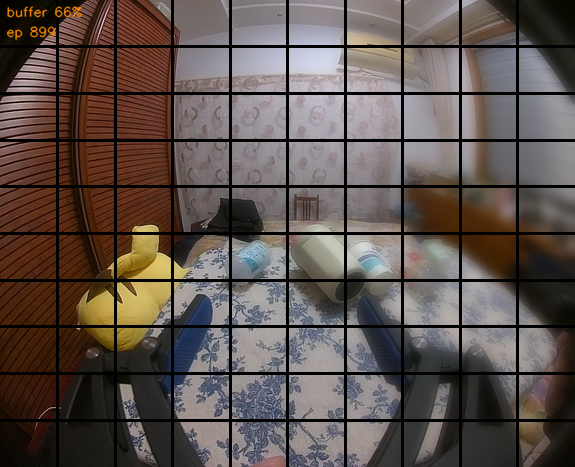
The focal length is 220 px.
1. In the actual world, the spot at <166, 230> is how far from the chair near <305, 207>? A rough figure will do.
Approximately 1.4 meters.
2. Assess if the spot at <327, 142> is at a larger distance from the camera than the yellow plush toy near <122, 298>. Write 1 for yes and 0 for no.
1
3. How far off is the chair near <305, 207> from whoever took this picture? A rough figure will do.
It's 2.2 meters away.
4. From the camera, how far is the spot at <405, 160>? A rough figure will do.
I'd estimate 2.0 meters.
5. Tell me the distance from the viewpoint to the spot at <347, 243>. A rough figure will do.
Roughly 1.2 meters.
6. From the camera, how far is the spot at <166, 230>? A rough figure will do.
I'd say 1.1 meters.
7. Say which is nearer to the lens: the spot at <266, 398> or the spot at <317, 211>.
The spot at <266, 398>, it seems.
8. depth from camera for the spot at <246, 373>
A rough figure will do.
It's roughly 0.2 meters from the lens.
